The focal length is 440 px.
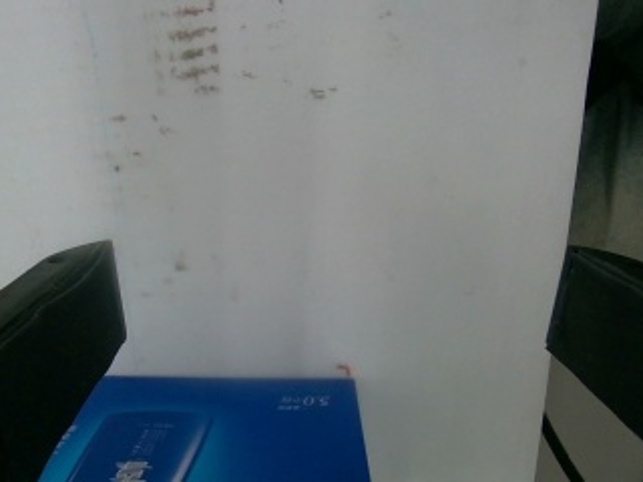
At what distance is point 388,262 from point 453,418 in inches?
5.12

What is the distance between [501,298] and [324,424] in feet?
0.47

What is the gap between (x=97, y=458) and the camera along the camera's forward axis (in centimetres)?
22.8

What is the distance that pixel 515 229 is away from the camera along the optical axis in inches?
11.46

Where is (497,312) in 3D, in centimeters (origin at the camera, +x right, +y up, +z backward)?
(11.9, -4.8, -30.5)

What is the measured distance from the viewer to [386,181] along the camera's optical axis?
281 mm

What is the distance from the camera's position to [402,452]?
330 millimetres

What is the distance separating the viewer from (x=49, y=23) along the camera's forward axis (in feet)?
0.83

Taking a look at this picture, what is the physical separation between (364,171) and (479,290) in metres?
0.11

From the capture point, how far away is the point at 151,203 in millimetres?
281

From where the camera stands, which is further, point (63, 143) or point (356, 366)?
point (356, 366)

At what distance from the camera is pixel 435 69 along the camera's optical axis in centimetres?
26.6

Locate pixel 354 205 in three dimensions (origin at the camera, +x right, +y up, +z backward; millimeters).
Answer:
(21, 23, -284)

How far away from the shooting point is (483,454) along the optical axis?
0.33m

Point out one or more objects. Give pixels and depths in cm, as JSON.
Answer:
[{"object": "box", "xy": [218, 430], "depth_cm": 25.5}]

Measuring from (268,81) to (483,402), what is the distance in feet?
0.88

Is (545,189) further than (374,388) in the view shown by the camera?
No

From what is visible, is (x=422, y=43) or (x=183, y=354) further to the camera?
(x=183, y=354)
